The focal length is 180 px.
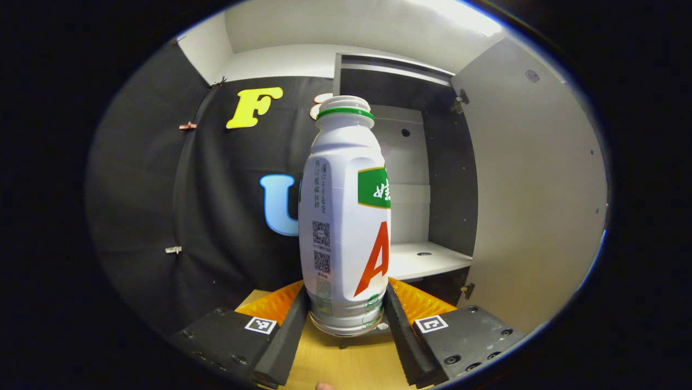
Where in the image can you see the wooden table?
[351,365]

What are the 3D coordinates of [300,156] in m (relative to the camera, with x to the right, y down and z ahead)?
(-0.212, -0.202, 0.775)

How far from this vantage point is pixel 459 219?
44.0 centimetres

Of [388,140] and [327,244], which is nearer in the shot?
[327,244]

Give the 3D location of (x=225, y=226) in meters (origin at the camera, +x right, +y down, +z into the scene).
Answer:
(-0.560, 0.166, 0.664)

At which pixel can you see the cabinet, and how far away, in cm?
(434,178), 59.7 cm

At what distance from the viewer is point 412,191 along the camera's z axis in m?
0.62

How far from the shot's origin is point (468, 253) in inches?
14.76

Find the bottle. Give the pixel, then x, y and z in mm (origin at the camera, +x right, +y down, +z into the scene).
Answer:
[345,217], at (0, 13, 89)

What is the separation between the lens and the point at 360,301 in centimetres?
9.1

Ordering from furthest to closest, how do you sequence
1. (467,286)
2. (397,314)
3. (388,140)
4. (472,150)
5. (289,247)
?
(289,247) > (388,140) > (472,150) > (467,286) > (397,314)

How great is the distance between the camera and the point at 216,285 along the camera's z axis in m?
0.62

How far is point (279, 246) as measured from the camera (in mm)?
709

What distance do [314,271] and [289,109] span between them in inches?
37.37

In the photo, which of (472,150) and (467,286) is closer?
(467,286)

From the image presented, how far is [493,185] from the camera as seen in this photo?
287 mm

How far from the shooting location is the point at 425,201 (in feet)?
2.03

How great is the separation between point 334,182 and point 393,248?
0.53 metres

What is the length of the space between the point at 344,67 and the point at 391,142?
1.188 feet

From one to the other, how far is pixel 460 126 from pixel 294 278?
37.24 inches

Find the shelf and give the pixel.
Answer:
(423, 261)
